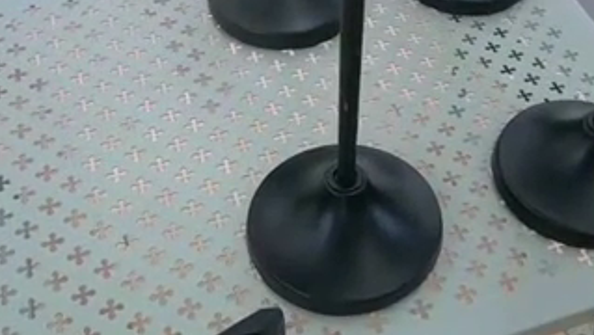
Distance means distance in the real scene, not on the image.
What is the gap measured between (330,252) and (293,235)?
0.046 ft

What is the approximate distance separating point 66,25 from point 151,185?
0.320 feet

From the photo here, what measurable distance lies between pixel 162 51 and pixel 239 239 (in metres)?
0.102

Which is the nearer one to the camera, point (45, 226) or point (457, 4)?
point (45, 226)

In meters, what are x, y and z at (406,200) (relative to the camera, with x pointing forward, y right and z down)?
(0.204, 0.038, 0.011)

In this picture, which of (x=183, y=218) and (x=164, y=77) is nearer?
(x=183, y=218)

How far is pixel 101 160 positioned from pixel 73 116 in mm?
26

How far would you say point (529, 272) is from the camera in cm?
20.0

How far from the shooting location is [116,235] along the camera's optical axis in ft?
0.716

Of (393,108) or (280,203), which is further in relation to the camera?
(393,108)

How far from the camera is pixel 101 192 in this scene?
0.231 m

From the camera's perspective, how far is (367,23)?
28.0 centimetres

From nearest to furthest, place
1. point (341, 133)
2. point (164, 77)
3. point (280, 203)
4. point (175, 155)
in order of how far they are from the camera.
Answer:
1. point (341, 133)
2. point (280, 203)
3. point (175, 155)
4. point (164, 77)

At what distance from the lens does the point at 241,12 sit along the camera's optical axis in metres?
0.271

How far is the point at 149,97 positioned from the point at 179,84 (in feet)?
0.043

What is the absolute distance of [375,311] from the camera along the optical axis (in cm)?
19.3

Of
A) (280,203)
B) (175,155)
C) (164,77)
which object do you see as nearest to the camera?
(280,203)

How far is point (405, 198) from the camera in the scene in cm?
20.4

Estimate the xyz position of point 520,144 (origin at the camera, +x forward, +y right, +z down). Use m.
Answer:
(0.221, 0.085, -0.009)

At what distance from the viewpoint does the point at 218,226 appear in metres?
0.219

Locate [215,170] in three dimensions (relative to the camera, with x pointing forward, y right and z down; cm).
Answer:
(23.5, -3.0, 0.2)

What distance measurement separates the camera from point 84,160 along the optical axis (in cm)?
23.9
